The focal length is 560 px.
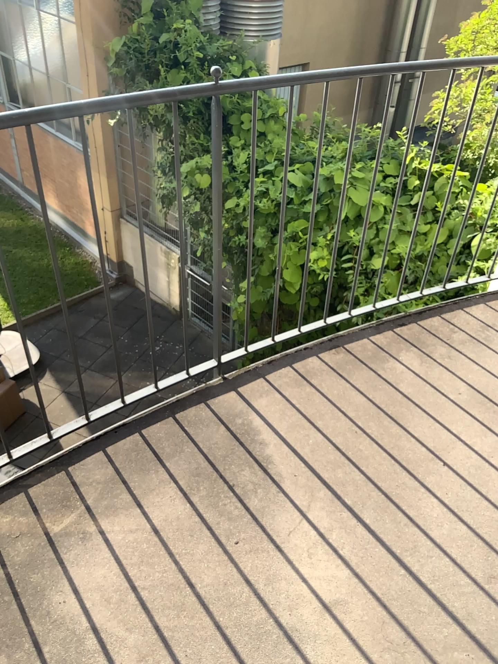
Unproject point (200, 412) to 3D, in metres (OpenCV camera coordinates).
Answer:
(-0.18, 0.29, 1.93)

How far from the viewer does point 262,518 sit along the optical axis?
1613 mm

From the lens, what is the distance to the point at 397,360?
2.20m

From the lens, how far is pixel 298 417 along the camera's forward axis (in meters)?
1.94

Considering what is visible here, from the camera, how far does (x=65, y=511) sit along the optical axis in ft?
5.24

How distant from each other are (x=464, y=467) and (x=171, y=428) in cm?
97

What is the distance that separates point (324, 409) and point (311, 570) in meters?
0.61

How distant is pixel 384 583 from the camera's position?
58.3 inches

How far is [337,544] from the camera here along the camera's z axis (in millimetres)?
1562

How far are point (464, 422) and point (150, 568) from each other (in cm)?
117

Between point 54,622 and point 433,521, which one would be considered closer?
point 54,622

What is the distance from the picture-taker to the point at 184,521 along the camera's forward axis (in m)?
1.59

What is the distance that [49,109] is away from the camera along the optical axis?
1228mm

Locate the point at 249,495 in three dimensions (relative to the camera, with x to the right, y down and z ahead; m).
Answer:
(0.00, 0.50, 1.67)

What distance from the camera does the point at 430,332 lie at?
2342 mm

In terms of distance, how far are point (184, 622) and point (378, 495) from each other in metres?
0.68

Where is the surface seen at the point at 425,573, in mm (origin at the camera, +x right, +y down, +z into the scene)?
(477, 661, 1510)

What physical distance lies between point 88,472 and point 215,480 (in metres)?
0.39

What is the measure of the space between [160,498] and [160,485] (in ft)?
0.16
